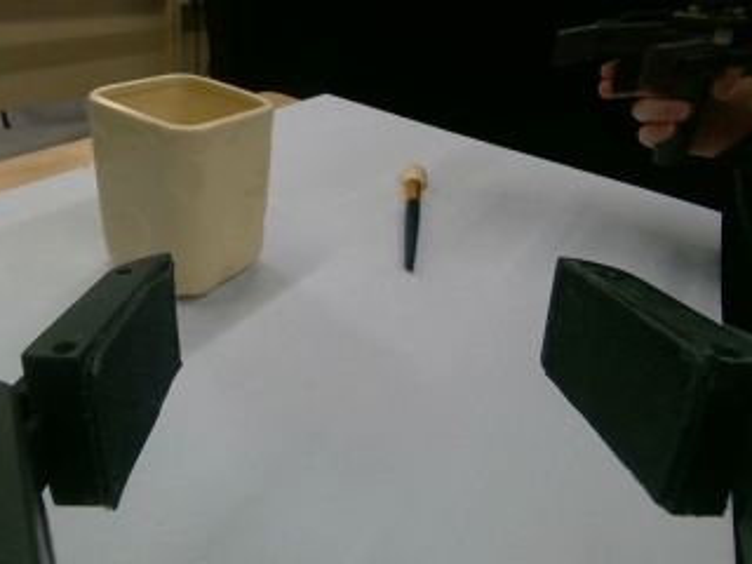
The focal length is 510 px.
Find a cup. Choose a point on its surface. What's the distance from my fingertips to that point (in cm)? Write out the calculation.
Where the fingertips would meet: pixel (355, 291), depth ≈ 11.2 cm
Cup: pixel (158, 205), depth ≈ 27.6 cm
Forward = object depth - fingertip depth = 27.6 - 11.2 = 16.4 cm
Right of the fingertips ≈ -9.2 cm
Down from the fingertips ≈ -4.3 cm
Distance = √(forward² + right² + down²) = √(16.4² + (-9.2)² + (-4.3)²) = 19.3 cm
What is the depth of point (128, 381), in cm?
8.1
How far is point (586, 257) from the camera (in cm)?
42.6
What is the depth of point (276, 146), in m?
0.541
